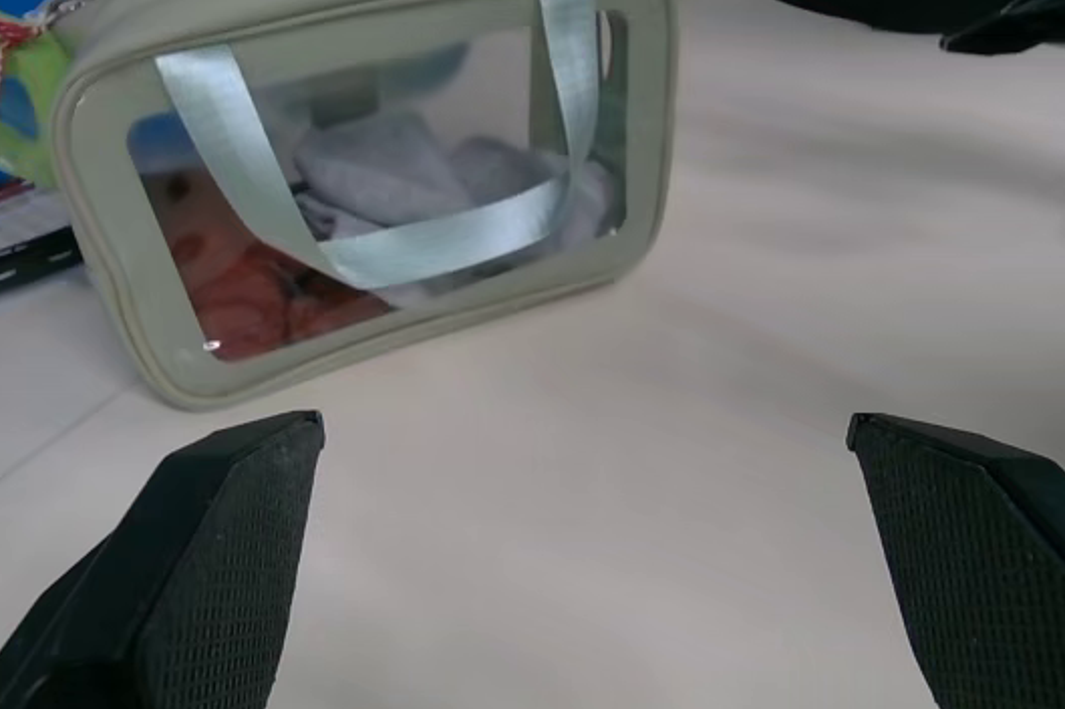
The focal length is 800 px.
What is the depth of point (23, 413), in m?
0.331
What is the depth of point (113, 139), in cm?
26.3
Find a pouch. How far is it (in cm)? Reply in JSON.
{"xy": [353, 139], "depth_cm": 35.8}
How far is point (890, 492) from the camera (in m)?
0.094
